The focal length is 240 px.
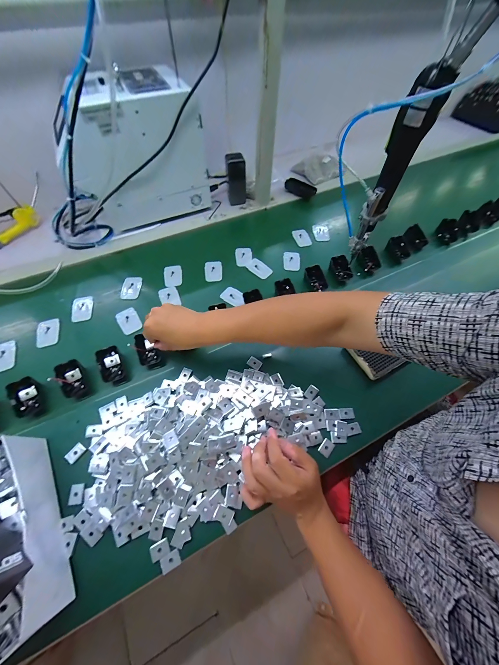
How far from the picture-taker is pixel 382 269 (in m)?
0.642

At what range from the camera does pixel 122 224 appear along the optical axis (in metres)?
0.692

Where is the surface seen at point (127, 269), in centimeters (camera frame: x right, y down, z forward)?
(-35.6, -18.4, 68.9)

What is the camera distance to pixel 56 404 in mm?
446

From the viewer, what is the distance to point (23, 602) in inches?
10.77

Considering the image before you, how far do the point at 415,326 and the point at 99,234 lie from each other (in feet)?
2.635

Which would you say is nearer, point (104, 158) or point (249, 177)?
point (104, 158)

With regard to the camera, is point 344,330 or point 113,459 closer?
point 344,330

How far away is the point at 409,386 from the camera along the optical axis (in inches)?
19.10

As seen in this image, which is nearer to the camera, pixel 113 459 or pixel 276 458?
pixel 276 458

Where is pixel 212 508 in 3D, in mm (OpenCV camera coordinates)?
(-61, 284, 382)

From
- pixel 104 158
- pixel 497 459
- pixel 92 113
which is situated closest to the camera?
pixel 497 459

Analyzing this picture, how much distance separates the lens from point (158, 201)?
679mm

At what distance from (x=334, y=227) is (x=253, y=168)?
303mm

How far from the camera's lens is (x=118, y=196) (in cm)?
63.2

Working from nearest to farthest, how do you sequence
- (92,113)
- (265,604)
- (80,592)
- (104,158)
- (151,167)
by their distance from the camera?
1. (80,592)
2. (92,113)
3. (104,158)
4. (151,167)
5. (265,604)

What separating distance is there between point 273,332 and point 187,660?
44.46 inches

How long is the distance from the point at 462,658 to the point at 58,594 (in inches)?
17.54

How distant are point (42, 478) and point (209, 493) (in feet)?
0.866

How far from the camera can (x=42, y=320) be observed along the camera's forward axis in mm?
546

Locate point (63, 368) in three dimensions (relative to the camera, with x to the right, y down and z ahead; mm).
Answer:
(-359, 69, 456)

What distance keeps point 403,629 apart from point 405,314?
14.78 inches

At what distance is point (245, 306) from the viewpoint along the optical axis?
0.384 m
